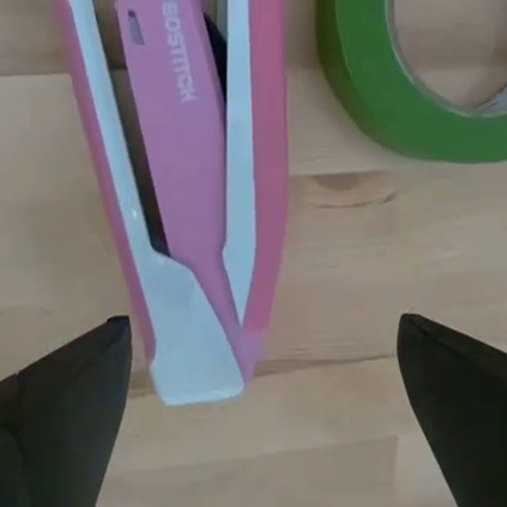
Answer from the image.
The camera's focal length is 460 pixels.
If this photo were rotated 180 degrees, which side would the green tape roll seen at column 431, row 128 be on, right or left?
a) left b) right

a

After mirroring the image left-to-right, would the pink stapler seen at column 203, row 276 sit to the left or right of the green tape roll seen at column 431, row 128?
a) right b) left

a

